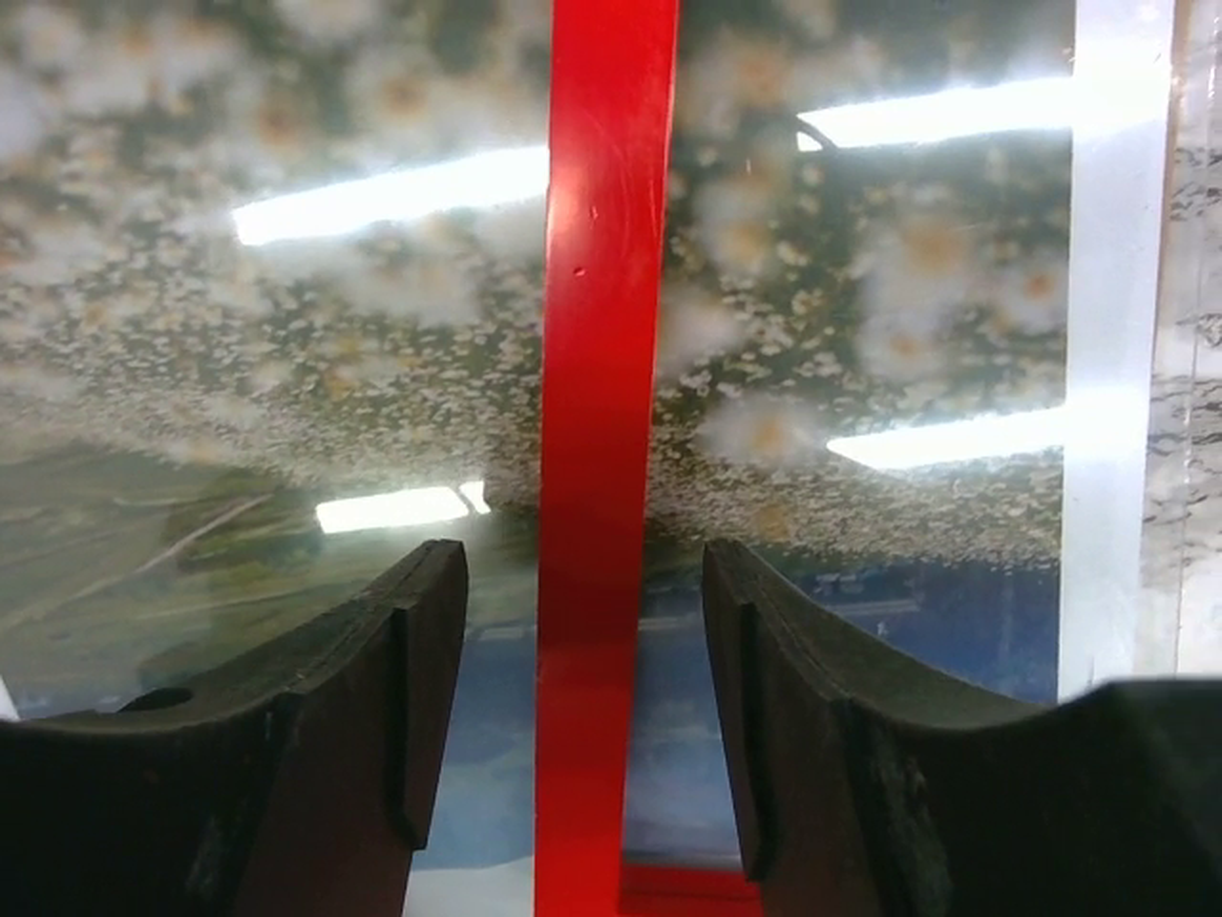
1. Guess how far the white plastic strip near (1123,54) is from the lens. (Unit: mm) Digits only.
135
